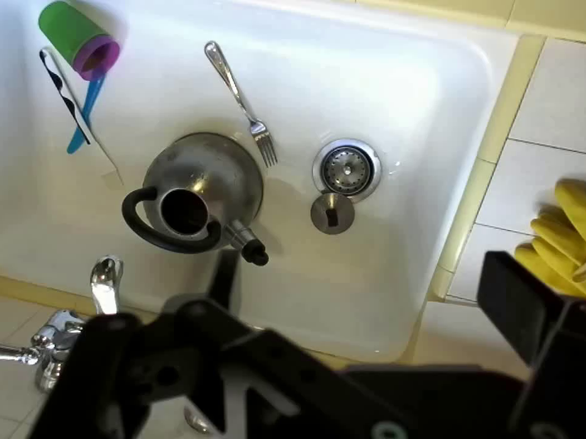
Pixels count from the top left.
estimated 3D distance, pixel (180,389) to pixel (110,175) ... 75.2 centimetres.
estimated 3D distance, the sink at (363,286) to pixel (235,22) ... 47.8 centimetres.
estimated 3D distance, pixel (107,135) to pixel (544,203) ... 69.2 centimetres.
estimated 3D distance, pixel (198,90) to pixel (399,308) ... 47.0 centimetres.
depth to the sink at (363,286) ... 79.2 centimetres.
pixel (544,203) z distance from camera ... 62.3 centimetres.
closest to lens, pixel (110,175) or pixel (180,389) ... Pixel (180,389).
